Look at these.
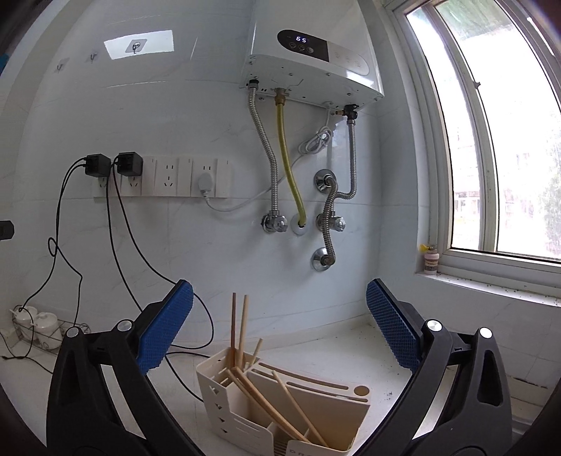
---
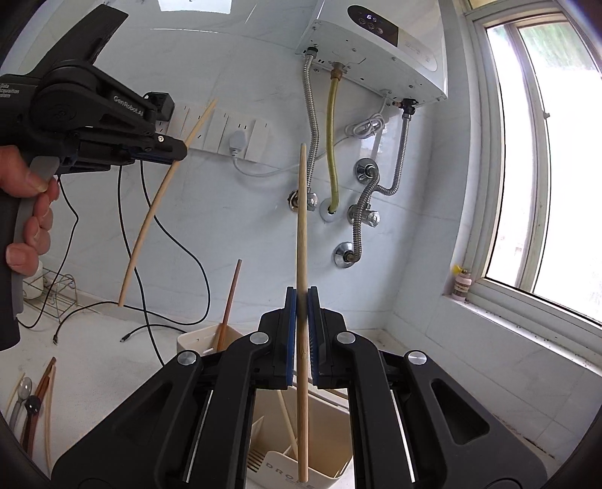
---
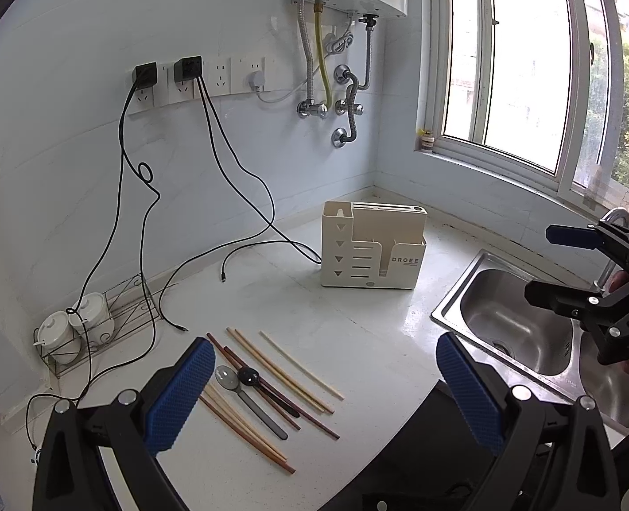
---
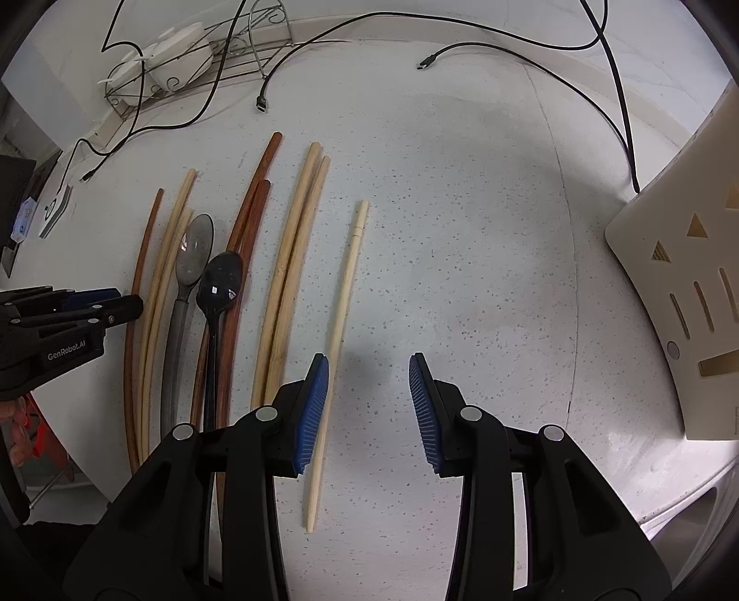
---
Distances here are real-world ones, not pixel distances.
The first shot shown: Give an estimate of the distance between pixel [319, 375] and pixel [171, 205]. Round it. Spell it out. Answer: Twenty inches
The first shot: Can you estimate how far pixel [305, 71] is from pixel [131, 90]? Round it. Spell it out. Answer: Seventeen inches
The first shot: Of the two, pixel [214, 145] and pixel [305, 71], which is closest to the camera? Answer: Pixel [305, 71]
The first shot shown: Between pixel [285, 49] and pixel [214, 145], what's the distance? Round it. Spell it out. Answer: Eleven inches
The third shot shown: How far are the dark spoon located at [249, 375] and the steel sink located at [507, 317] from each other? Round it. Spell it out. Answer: Twenty-eight inches
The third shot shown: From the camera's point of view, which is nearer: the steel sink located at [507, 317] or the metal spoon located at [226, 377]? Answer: The metal spoon
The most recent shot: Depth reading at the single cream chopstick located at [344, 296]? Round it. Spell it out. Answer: Six inches
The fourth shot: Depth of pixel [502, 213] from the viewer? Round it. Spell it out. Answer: Six inches
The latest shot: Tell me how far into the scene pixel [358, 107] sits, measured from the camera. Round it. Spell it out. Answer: Eight inches
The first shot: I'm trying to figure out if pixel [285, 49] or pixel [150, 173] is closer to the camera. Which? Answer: Pixel [285, 49]
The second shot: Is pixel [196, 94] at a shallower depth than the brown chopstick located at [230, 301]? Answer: No
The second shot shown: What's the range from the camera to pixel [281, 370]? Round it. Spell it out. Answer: Three inches
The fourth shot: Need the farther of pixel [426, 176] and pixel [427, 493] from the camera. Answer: Pixel [426, 176]
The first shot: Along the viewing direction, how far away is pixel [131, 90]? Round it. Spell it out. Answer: Fifteen inches
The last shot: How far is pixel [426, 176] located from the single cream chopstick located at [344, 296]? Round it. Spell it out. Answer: Four inches
